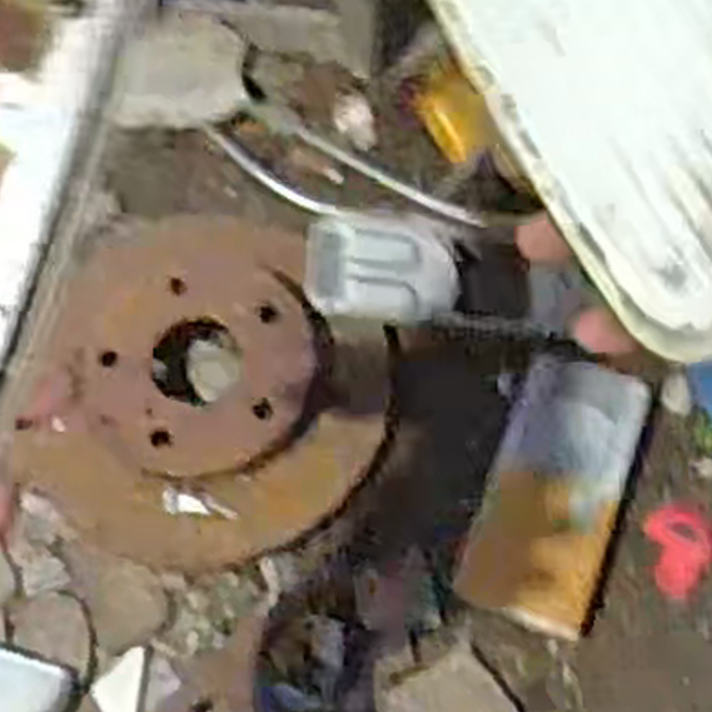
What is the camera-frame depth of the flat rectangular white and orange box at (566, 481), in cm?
81.6
